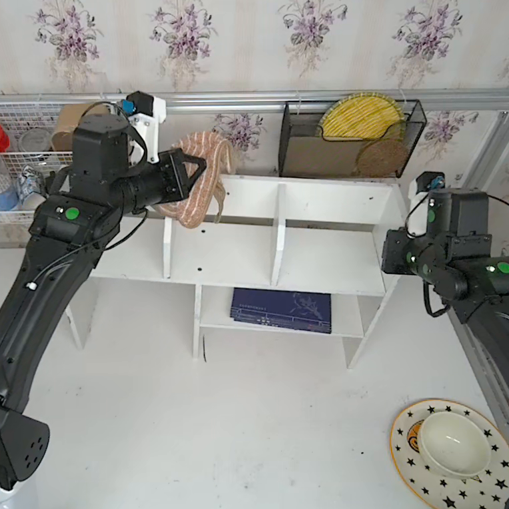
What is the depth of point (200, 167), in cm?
71.2
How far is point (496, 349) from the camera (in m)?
0.570
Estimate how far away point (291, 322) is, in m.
0.903
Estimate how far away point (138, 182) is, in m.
0.618
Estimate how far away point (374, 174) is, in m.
1.030
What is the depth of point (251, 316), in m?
0.916
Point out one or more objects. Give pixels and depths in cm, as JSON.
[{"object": "black mesh basket", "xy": [304, 154], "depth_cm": 97.3}, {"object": "yellow woven mat", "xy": [354, 118], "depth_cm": 96.7}, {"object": "round brown woven coaster", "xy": [379, 158], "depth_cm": 99.1}]
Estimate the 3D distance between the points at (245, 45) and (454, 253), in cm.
57.9
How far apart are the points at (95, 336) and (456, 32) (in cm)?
92.1
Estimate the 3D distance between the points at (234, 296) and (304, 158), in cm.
32.1
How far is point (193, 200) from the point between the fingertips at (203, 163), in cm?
6.3
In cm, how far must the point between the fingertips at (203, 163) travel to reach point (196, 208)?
7.3
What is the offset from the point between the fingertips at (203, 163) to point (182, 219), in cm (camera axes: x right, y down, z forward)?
-3.2, 8.3, -0.1
